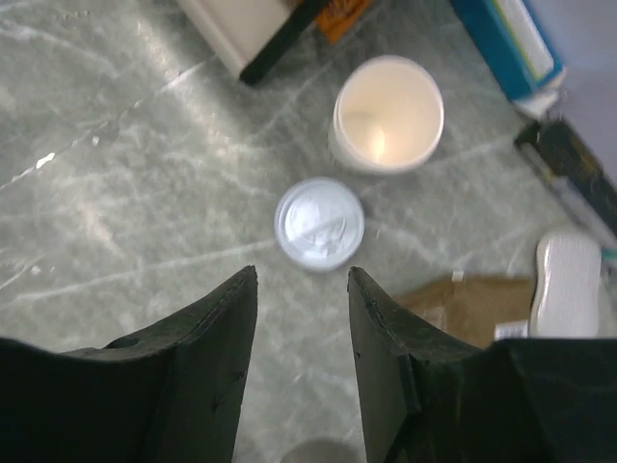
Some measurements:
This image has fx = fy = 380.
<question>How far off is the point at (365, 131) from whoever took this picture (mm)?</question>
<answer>409 mm</answer>
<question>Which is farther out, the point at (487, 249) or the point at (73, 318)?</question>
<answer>The point at (487, 249)</answer>
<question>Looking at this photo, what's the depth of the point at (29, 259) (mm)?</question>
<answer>375 mm</answer>
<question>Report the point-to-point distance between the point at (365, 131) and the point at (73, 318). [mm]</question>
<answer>360 mm</answer>
